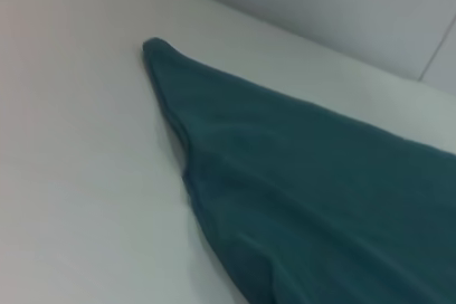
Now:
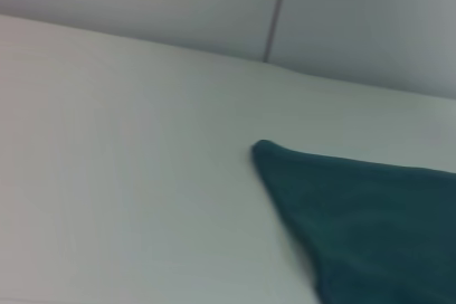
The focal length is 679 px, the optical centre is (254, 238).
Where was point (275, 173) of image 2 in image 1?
[164, 72]
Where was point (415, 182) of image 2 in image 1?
[303, 113]
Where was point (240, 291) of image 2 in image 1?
[103, 158]
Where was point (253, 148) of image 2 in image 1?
[145, 44]
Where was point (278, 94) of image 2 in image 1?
[183, 10]
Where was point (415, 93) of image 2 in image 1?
[320, 44]
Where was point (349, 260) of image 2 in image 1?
[222, 158]
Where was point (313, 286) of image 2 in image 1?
[181, 171]
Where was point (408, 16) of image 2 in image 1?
out of view
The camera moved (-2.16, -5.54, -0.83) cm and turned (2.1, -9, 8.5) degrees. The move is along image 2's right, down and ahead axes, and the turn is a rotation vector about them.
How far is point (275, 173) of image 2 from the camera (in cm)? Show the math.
In image 1: (164, 72)
Lens distortion: small
Corrected for the turn = (164, 72) rotated by (-2.1, 9, -8.5) degrees = (250, 107)
Shift in y = 107 - 173 = -66 px
Pixels from centre = 107 - 238 = -131 px
Depth = (focal length * move down - pixels from centre * move ahead) / shift = (679 * (-5.54) - (-131) * (-0.83)) / (-66) = (-3761.66 - 108.73) / (-66) = -3870.39 / (-66) = 58.6 cm
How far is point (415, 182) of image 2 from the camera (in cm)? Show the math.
In image 1: (303, 113)
Lens distortion: small
Corrected for the turn = (303, 113) rotated by (-2.1, 9, -8.5) degrees = (394, 122)
Shift in y = 122 - 182 = -60 px
Pixels from centre = 122 - 238 = -116 px
Depth = (focal length * move down - pixels from centre * move ahead) / shift = (679 * (-5.54) - (-116) * (-0.83)) / (-60) = (-3761.66 - 96.28) / (-60) = -3857.94 / (-60) = 64.3 cm
